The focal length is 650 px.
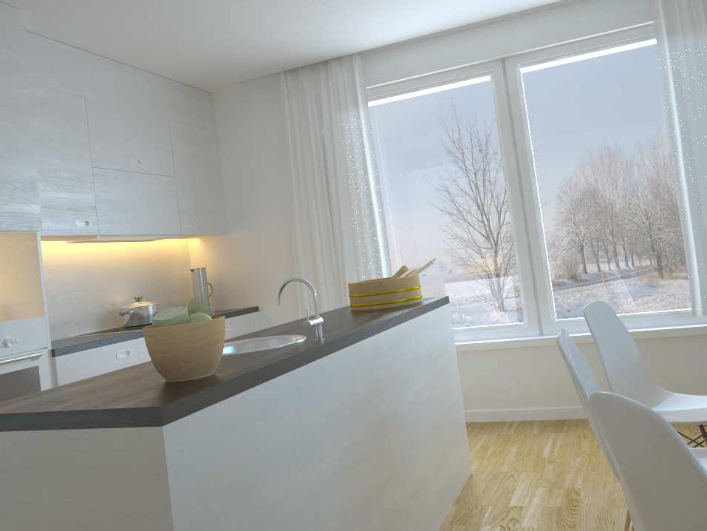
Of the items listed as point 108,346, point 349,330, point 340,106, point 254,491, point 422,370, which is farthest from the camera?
point 340,106

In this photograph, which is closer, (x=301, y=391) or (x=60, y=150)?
(x=301, y=391)

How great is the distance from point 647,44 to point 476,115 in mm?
1170

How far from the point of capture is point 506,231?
452 cm

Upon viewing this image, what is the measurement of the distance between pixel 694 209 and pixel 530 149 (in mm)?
1092

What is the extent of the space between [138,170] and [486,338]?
263 cm

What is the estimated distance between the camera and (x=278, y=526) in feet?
5.57

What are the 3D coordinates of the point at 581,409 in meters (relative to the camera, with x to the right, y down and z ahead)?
(1.48, 0.93, 4.30)

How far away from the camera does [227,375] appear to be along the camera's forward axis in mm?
1643

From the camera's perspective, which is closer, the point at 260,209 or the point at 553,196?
the point at 553,196

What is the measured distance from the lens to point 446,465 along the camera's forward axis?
123 inches

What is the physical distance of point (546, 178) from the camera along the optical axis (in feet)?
14.4

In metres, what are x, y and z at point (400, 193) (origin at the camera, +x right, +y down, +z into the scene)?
(0.34, -0.53, 4.80)

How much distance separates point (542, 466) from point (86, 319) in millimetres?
2948

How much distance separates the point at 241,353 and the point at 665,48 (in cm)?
337

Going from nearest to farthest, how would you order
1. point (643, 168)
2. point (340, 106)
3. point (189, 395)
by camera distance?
point (189, 395) → point (643, 168) → point (340, 106)

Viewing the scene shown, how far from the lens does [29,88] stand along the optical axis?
3.59 meters

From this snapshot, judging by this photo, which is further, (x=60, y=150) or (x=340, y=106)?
(x=340, y=106)

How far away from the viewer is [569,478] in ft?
10.8

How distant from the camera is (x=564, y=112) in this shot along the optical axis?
14.2 feet

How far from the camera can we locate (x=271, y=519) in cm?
167

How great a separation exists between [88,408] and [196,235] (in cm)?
368

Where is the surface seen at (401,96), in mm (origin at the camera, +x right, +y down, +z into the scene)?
(354, -1245, 4757)
